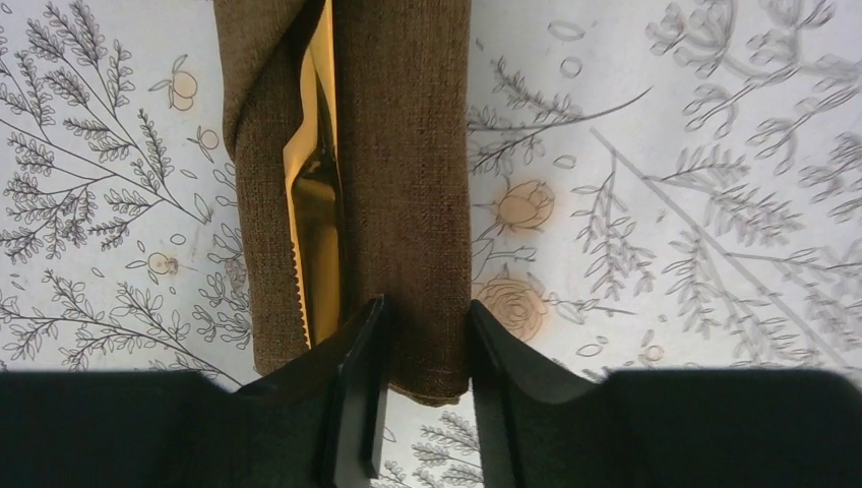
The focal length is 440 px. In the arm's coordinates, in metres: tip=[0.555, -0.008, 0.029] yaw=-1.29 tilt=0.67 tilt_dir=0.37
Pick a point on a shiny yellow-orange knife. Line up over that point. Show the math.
Shiny yellow-orange knife: pixel (317, 203)
Where the gripper would land: (426, 303)
Error right in the picture ~ -0.035 m
Error up in the picture ~ 0.034 m
Picture right, in the arm's axes = (cos(yaw), sin(yaw)) = (cos(-1.29), sin(-1.29)) = (0.277, -0.961)
Picture up, in the arm's axes = (-sin(yaw), cos(yaw)) = (0.961, 0.277)
Move = error right * picture right + error up * picture up = -0.035 * (0.277, -0.961) + 0.034 * (0.961, 0.277) = (0.023, 0.043) m
New position = tip + move = (0.555, -0.008) + (0.023, 0.043) = (0.578, 0.035) m
Distance to move = sqrt(0.023**2 + 0.043**2) = 0.049 m
Lined up before the move (within 0.02 m)? 0.049 >= 0.02, so no
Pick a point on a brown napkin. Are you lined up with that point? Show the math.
Brown napkin: pixel (407, 153)
Where the gripper would land: (426, 303)
Error right in the picture ~ -0.006 m
Error up in the picture ~ 0.049 m
Picture right, in the arm's axes = (cos(yaw), sin(yaw)) = (cos(-1.29), sin(-1.29)) = (0.277, -0.961)
Picture up, in the arm's axes = (-sin(yaw), cos(yaw)) = (0.961, 0.277)
Move = error right * picture right + error up * picture up = -0.006 * (0.277, -0.961) + 0.049 * (0.961, 0.277) = (0.045, 0.019) m
New position = tip + move = (0.555, -0.008) + (0.045, 0.019) = (0.600, 0.011) m
Distance to move = sqrt(0.045**2 + 0.019**2) = 0.049 m
Lined up (within 0.02 m)? 0.049 >= 0.02, so no
